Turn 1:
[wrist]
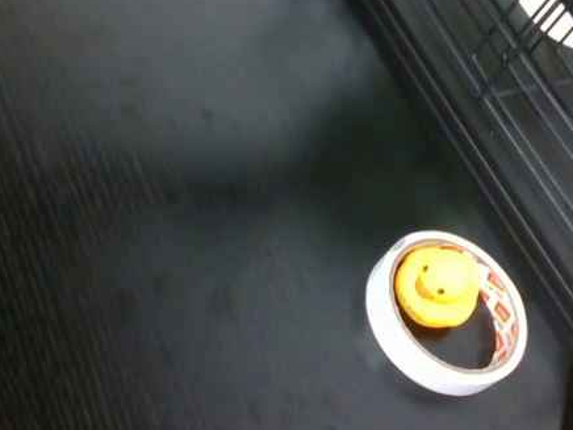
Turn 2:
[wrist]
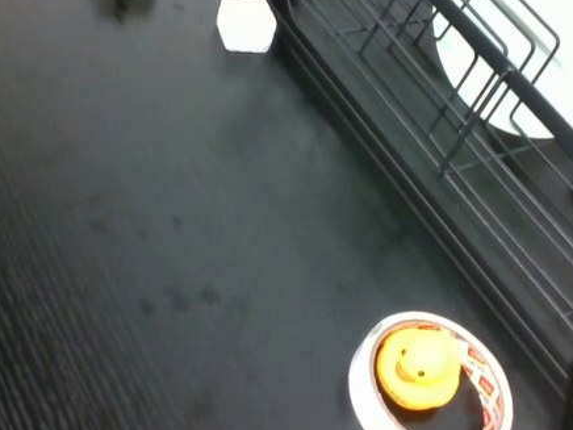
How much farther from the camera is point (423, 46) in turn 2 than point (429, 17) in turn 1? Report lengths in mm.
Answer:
90
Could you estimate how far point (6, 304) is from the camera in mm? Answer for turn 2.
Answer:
416
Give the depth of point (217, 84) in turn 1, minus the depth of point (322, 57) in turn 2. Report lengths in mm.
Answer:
-123
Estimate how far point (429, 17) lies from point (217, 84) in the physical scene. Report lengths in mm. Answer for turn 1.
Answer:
186
